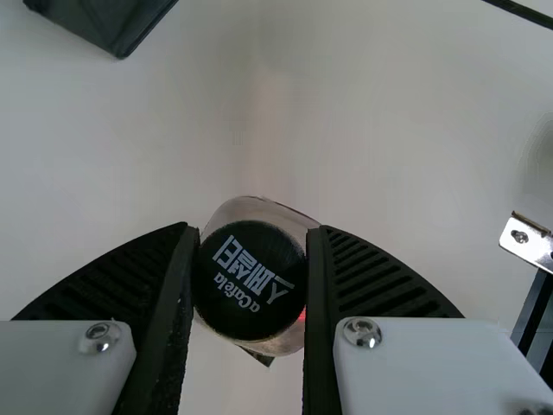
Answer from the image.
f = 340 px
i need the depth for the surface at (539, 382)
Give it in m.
Its depth is about 0.058 m.
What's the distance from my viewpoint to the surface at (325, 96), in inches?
About 13.9 in from the camera.
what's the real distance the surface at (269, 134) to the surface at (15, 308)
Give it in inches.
roughly 11.0 in
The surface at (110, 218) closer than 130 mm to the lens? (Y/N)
N
